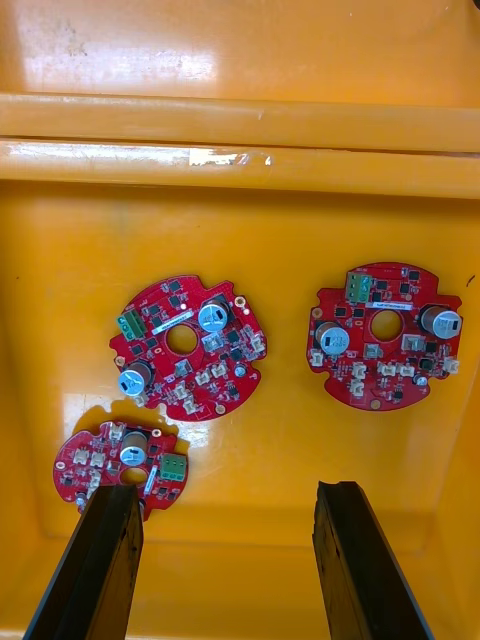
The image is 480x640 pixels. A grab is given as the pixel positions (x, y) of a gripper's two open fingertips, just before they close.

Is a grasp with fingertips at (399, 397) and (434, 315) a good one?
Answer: No

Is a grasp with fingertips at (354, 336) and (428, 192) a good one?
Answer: No

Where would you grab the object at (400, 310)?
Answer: [[395, 416], [432, 285]]

